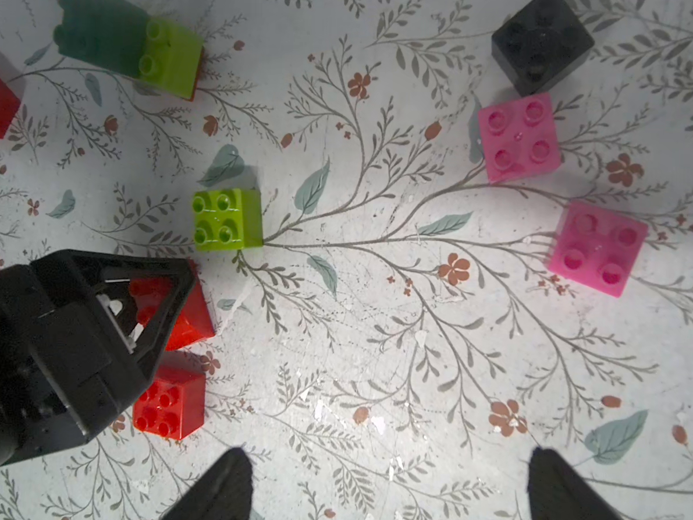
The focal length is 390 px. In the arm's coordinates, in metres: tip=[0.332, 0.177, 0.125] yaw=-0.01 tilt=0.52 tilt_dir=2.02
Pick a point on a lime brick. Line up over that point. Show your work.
Lime brick: at (227, 209)
Spot straight below the gripper: (450, 351)
Offset right in the image ~ -0.119 m
Offset up in the image ~ 0.069 m
Image right, in the arm's axes = (cos(yaw), sin(yaw)) = (cos(-0.01), sin(-0.01)) = (1.000, -0.010)
Image up, in the arm's axes = (-sin(yaw), cos(yaw)) = (0.010, 1.000)
Move = offset right * image right + offset up * image up = -0.119 * (1.000, -0.010) + 0.069 * (0.010, 1.000) = (-0.118, 0.070) m
New position = tip + move = (0.332, 0.177) + (-0.118, 0.070) = (0.214, 0.247) m
Distance to move = sqrt((-0.118)**2 + 0.070**2) = 0.137 m
Lined up already (within 0.02 m)? 0.137 >= 0.02, so no
